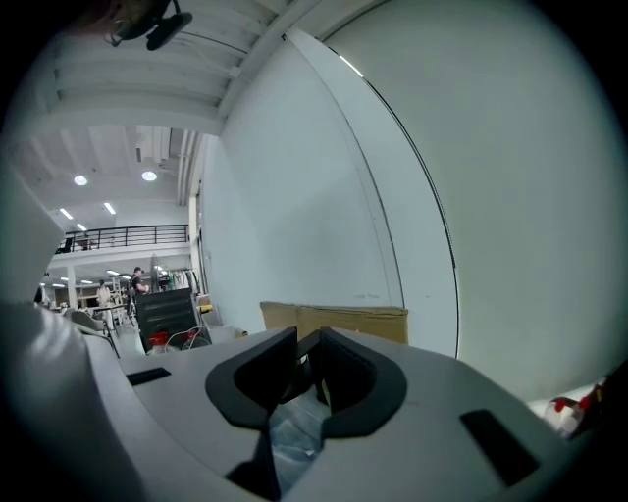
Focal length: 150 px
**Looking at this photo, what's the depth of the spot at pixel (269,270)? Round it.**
62 cm

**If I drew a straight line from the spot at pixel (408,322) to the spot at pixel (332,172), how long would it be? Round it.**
40 cm

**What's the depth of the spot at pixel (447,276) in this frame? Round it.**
19 cm

